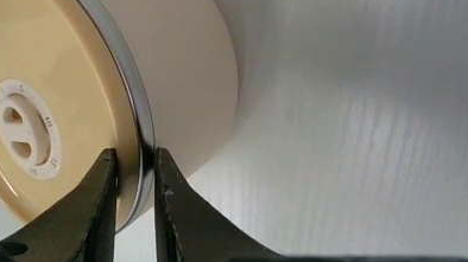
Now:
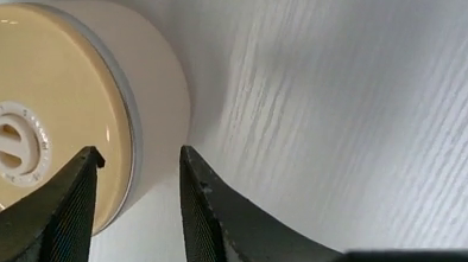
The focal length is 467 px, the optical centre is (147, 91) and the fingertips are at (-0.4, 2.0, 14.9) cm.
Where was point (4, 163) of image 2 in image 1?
[17, 152]
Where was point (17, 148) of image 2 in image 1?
[23, 133]
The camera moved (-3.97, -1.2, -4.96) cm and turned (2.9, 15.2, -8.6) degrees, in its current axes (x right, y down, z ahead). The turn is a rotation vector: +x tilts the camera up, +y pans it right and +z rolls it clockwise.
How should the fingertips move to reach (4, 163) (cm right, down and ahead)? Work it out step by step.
Same point in image 1: (17, 152)
Lens distortion: small
Without the rotation = (17, 152) rotated by (-2.9, -15.2, 8.6) degrees = (-143, 152)
Parallax in x = -143 − 4 = -147 px
Pixels from centre = -143 − 147 = -290 px
Depth = (focal length × move right − pixels from centre × move ahead) / parallax = (467 × (-3.97) − (-290) × (-4.96)) / (-147) = (-1853.99 − 1438.4) / (-147) = -3292.39 / (-147) = 22.4 cm
Right of the camera = (x − centre x) × depth / focal length = (4 − 147) × 22.4 / 467 = -6.9 cm
Down from the camera = (y − centre y) × depth / focal length = (163 − 91) × 22.4 / 467 = 3.5 cm
From the fingertips = (right, down, depth) − fingertips = (-6.9, 3.5, 22.4) − (-0.4, 2.0, 14.9) = (-6.5, 1.5, 7.5) cm
Between the fingers? no
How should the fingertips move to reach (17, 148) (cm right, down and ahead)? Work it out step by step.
Same point in image 1: (23, 133)
Lens distortion: small
Without the rotation = (23, 133) rotated by (-2.9, -15.2, 8.6) degrees = (-132, 132)
Parallax in x = -132 − 17 = -149 px
Pixels from centre = -132 − 147 = -279 px
Depth = (focal length × move right − pixels from centre × move ahead) / parallax = (467 × (-3.97) − (-279) × (-4.96)) / (-149) = (-1853.99 − 1383.84) / (-149) = -3237.83 / (-149) = 21.7 cm
Right of the camera = (x − centre x) × depth / focal length = (17 − 147) × 21.7 / 467 = -6.0 cm
Down from the camera = (y − centre y) × depth / focal length = (148 − 91) × 21.7 / 467 = 2.6 cm
From the fingertips = (right, down, depth) − fingertips = (-6.0, 2.6, 21.7) − (-0.4, 2.0, 14.9) = (-5.6, 0.6, 6.8) cm
Between the fingers? no
